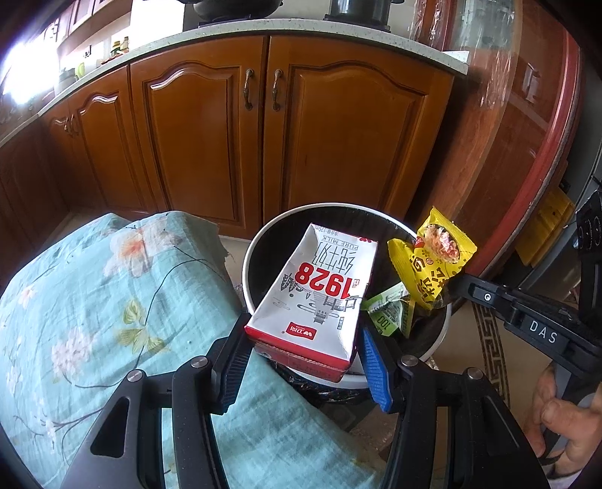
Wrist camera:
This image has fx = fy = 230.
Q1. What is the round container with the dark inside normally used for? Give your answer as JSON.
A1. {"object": "bin", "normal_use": "collecting rubbish such as empty packaging"}

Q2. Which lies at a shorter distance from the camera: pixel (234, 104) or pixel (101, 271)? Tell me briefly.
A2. Pixel (101, 271) is nearer the lens.

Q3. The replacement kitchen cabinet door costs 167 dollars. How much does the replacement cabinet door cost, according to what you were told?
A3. It costs 167 dollars.

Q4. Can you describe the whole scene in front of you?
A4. I'm in a kitchen with brown wooden cabinets under a pale countertop, and a light blue floral cloth is spread out on the left. My gripper is at a red and white carton over a round bin with a black inside. On the right, a hand holds another black gripper next to a crumpled yellow packet.

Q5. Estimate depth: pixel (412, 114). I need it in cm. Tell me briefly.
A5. Around 46.5 centimeters.

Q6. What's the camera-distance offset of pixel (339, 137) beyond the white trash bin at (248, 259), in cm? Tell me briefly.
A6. Approximately 33.8 centimeters.

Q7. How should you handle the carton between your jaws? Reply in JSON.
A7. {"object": "carton", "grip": "hold it by its two opposite sides", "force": "light, so the cardboard is not crushed", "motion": "move it slowly and keep it clear of the other gripper"}

